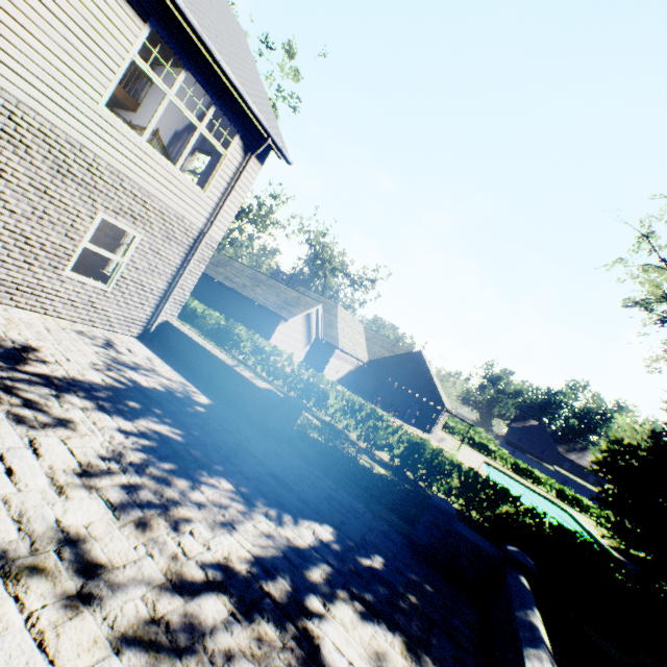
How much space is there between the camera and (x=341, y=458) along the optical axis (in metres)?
10.2

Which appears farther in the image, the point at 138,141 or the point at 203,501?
the point at 138,141

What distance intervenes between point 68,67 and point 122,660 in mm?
8523

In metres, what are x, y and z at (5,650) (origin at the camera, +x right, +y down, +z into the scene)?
(-1.93, 1.87, 1.97)

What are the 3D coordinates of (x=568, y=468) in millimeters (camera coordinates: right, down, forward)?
(52587, 30200, 74625)

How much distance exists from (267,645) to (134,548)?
1447 millimetres

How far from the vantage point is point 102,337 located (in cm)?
789

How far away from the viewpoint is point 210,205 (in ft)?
30.5

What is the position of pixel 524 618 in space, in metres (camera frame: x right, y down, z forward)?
(2.23, 3.32, 3.89)

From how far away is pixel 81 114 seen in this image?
6348 mm

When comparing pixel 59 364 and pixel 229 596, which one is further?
pixel 59 364

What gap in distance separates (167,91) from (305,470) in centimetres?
869

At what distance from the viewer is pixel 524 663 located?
125 inches

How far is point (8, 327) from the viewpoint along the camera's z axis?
5828 mm

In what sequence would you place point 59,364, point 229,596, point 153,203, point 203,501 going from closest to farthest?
point 229,596 → point 203,501 → point 59,364 → point 153,203

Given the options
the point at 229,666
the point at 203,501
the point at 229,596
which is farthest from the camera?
the point at 203,501

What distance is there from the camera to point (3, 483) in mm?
2979

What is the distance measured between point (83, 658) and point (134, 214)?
813 cm

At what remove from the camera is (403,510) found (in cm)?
957

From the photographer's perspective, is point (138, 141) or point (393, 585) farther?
point (138, 141)

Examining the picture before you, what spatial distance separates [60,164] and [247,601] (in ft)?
26.2

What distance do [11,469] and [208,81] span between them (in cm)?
866

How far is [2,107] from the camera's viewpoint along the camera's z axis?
218 inches
